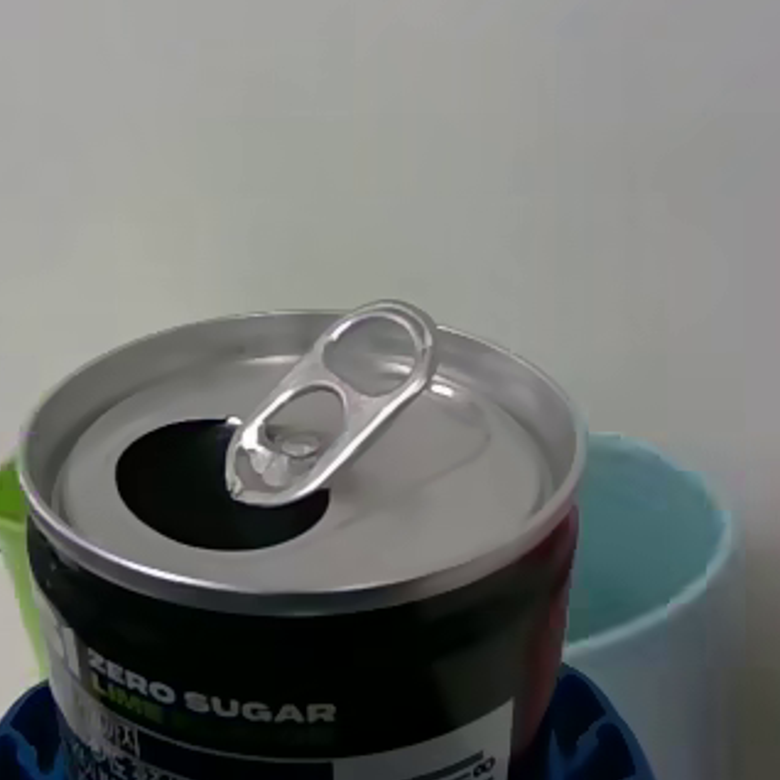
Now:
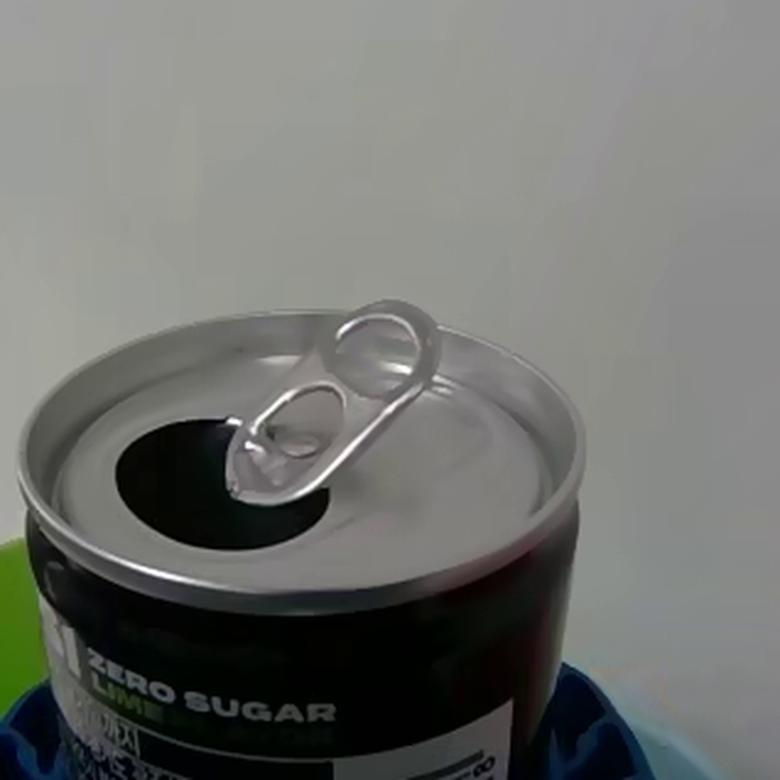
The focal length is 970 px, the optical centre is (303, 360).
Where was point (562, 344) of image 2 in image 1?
[550, 200]
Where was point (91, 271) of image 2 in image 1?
[186, 200]
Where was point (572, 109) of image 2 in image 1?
[558, 35]
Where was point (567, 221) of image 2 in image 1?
[554, 111]
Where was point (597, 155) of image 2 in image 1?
[573, 64]
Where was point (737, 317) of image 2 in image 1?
[662, 162]
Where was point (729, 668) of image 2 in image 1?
[666, 430]
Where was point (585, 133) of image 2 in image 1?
[565, 50]
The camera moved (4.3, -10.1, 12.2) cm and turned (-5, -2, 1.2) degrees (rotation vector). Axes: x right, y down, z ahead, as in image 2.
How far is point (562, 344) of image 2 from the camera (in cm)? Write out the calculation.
Same point in image 1: (550, 200)
Lens distortion: small
With the camera's turn undone = (550, 200) rotated by (5, 2, -1.2) degrees = (587, 104)
Parallax in y = 104 - 344 = -240 px
Pixels from centre = 104 - 360 = -256 px
Depth = (focal length × move down - pixels from centre × move ahead) / parallax = (970 × (-10.1) - (-256) × 12.2) / (-240) = (-9797 - (-3123.2)) / (-240) = -6673.8 / (-240) = 27.8 cm
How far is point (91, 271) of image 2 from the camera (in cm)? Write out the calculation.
Same point in image 1: (186, 200)
Lens distortion: small
With the camera's turn undone = (186, 200) rotated by (5, 2, -1.2) degrees = (214, 115)
Parallax in y = 115 - 271 = -156 px
Pixels from centre = 115 - 360 = -245 px
Depth = (focal length × move down - pixels from centre × move ahead) / parallax = (970 × (-10.1) - (-245) × 12.2) / (-156) = (-9797 - (-2989)) / (-156) = -6808 / (-156) = 43.6 cm
